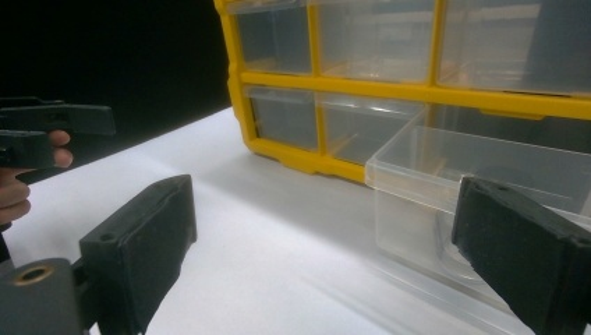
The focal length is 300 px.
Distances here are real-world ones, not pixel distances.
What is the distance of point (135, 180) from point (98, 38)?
0.780ft

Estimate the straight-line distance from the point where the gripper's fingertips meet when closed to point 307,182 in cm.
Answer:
25.8

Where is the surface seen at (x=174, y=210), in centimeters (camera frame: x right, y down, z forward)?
(-3.2, 1.1, 8.0)

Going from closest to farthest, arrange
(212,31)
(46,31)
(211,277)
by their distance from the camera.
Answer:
1. (211,277)
2. (46,31)
3. (212,31)

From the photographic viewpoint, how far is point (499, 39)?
0.211 m

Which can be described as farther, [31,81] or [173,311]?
[31,81]

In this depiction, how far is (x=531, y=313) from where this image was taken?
68mm

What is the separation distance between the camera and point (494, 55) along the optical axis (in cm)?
21.7

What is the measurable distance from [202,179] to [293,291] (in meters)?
0.222

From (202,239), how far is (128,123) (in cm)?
33.6

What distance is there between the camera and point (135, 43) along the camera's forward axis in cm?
50.4

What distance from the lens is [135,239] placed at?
64mm

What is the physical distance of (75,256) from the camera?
29.8 centimetres

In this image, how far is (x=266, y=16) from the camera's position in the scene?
34.2 centimetres

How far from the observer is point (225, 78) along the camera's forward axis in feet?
2.116

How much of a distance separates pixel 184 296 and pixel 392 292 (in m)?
0.162

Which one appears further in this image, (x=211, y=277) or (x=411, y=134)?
(x=211, y=277)

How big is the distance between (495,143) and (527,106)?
0.125 feet

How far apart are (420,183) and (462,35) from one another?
134mm

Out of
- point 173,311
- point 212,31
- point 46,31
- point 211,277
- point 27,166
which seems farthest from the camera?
point 212,31

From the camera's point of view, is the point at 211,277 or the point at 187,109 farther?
the point at 187,109

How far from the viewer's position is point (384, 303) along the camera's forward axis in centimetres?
21.7

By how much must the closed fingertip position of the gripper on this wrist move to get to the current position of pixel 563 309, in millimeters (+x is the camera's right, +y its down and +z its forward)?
(46, 23, -50)

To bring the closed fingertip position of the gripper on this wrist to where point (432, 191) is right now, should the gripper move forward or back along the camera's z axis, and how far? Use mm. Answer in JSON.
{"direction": "forward", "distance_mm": 51}

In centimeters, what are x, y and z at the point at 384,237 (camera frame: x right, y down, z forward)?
(6.6, 5.2, 22.3)

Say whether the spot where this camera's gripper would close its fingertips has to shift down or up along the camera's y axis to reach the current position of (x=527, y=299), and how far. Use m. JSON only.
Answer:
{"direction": "down", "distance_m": 0.024}

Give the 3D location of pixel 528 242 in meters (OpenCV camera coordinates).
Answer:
(0.053, 0.017, 0.068)
